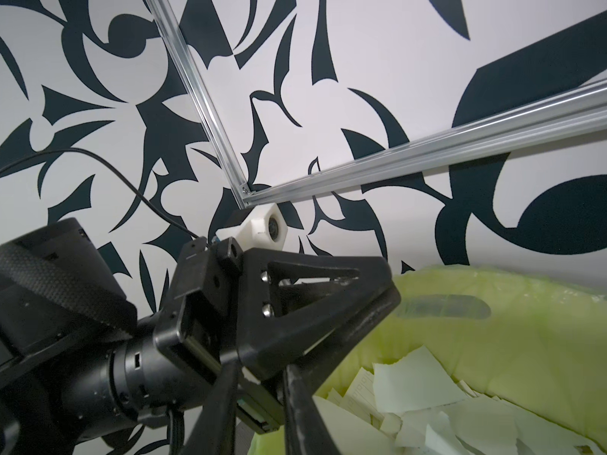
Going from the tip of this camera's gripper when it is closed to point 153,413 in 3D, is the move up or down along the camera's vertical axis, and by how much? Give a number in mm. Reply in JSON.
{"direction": "down", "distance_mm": 36}

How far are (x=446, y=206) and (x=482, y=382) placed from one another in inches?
7.56

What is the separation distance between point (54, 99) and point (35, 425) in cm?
51.3

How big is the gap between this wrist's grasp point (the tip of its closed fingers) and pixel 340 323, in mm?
39

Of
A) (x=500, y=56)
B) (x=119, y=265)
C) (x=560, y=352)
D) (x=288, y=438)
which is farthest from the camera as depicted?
(x=119, y=265)

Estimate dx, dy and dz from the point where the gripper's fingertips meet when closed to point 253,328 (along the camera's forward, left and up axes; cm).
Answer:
(1.6, 0.9, 1.0)

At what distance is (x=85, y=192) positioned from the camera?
0.42 metres

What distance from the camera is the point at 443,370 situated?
29.9 cm

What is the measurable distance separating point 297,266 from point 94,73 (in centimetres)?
56.9

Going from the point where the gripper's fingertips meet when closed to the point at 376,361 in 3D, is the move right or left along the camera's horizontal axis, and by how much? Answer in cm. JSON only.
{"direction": "right", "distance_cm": 9.5}

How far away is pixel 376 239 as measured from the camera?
47.0 cm

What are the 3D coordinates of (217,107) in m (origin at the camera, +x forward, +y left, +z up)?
(0.572, 0.204, 0.262)

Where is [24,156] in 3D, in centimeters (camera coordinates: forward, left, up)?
(36.3, 46.8, 11.2)

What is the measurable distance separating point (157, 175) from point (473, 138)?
0.53 meters

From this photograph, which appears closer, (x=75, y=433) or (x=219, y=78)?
(x=75, y=433)

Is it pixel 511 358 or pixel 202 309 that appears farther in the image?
pixel 511 358

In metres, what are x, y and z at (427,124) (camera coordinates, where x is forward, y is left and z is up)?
(0.334, -0.146, 0.116)

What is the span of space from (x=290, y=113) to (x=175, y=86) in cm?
29.3

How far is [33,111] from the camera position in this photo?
14.63 inches

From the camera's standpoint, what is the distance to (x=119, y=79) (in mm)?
460

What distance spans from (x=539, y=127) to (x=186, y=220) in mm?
560

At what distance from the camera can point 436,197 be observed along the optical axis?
371 millimetres

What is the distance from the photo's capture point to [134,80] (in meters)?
0.48

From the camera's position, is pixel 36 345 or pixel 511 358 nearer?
pixel 36 345

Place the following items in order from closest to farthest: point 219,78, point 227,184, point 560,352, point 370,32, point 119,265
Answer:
point 560,352, point 370,32, point 119,265, point 219,78, point 227,184

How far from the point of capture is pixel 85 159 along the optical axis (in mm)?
420

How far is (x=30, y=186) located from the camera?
0.37 m
